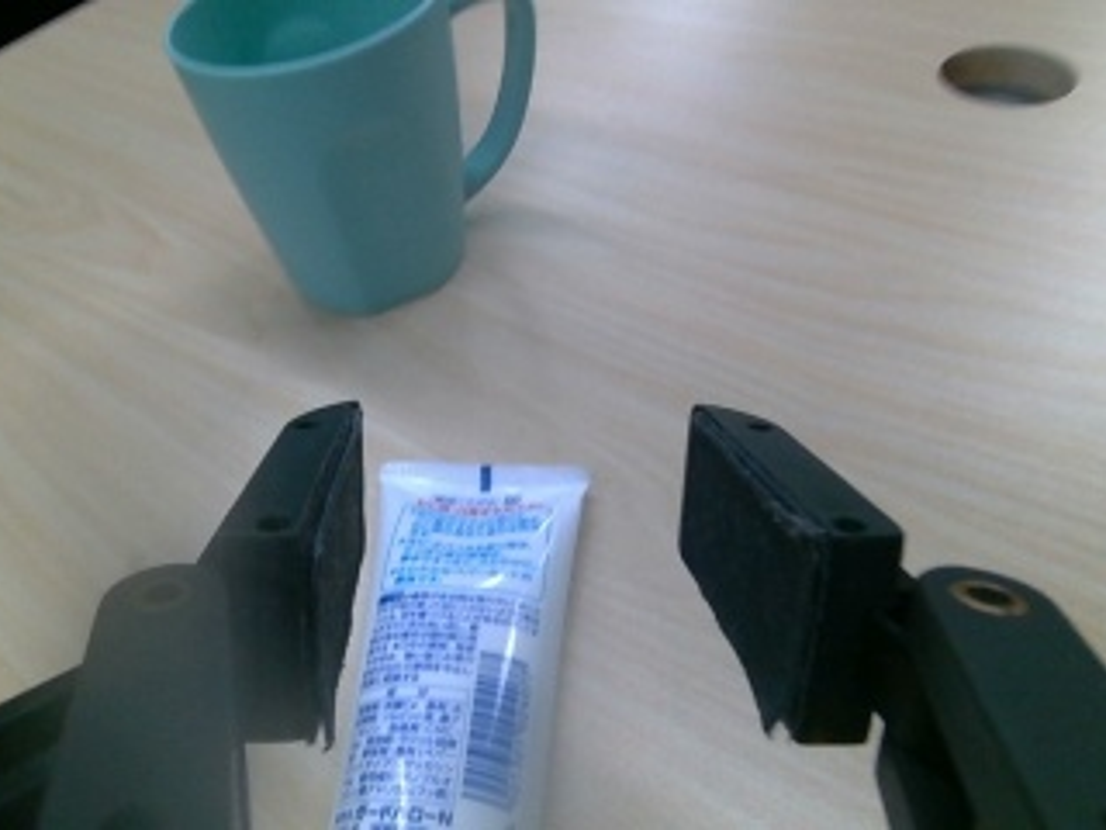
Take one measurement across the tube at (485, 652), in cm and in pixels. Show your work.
Actual size ≈ 4.7 cm
Opposite edges: (364, 636), (559, 663)
Apparent size = √((559 − 364)² + (663 − 636)²) = 197 px
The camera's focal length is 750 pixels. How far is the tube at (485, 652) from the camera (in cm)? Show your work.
Distance = focal length × actual size / apparent size = 750 × 4.7 / 197 = 17.9 cm
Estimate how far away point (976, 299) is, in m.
0.24
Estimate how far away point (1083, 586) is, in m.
0.18
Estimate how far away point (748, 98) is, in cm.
33.5
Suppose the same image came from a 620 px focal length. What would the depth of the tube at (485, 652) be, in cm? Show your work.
Distance = focal length × actual size / apparent size = 620 × 4.7 / 197 = 14.8 cm
